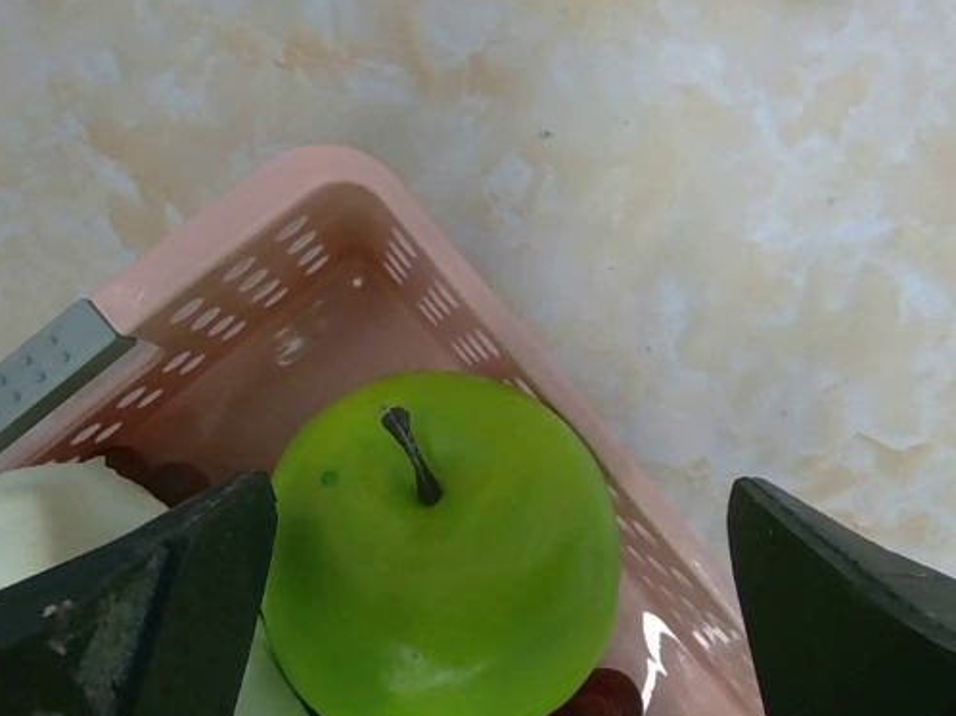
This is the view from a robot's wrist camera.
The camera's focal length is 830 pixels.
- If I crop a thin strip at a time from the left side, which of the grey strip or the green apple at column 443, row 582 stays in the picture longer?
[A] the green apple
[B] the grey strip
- A
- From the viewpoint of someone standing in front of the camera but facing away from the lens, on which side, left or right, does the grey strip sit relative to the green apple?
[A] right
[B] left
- B
